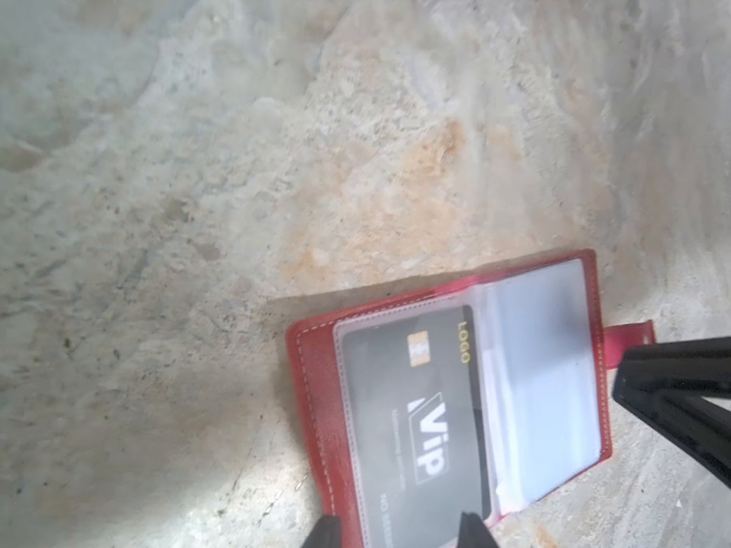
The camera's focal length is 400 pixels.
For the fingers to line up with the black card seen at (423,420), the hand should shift one centimetre right.
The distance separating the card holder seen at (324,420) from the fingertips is five centimetres.
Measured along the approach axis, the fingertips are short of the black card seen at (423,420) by six centimetres.
